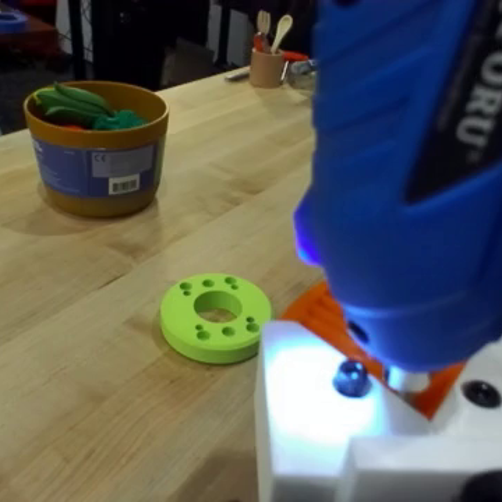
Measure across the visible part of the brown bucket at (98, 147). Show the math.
Real size ≈ 11.5 cm
Edges: (34, 149), (163, 149)
Apparent size = 163 - 34 = 129 px
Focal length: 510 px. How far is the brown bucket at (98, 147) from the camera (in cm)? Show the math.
Distance = focal length × real size / apparent size = 510 × 11.5 / 129 = 45.5 cm
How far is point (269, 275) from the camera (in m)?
0.447
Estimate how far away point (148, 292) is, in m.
0.413
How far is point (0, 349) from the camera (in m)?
0.354
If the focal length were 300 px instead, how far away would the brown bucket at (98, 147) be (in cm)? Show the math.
Distance = focal length × real size / apparent size = 300 × 11.5 / 129 = 26.7 cm
